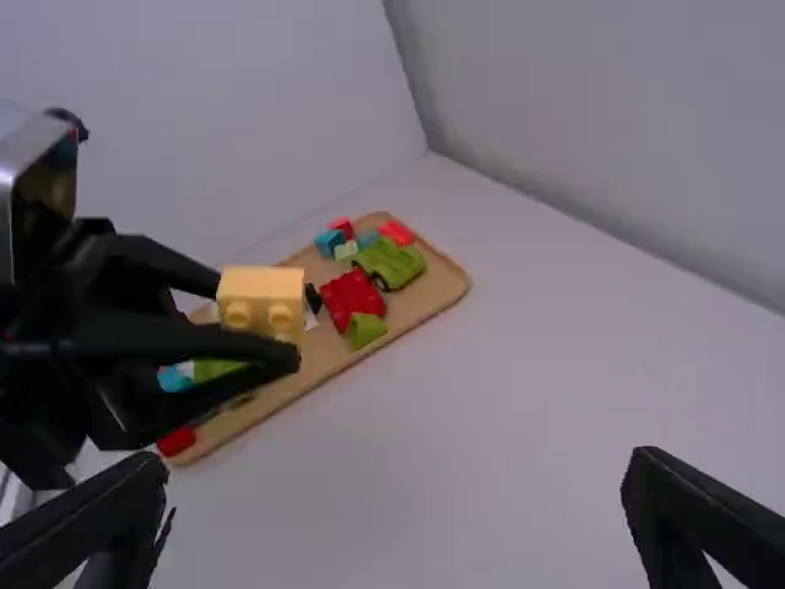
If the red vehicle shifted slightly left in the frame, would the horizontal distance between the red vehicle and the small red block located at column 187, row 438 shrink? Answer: yes
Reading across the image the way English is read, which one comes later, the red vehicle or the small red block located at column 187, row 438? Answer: the red vehicle
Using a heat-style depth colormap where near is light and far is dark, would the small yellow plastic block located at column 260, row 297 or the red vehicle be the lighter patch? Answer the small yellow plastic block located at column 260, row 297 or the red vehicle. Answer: the small yellow plastic block
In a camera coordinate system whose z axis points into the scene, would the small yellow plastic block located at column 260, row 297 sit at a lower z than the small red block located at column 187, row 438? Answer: yes
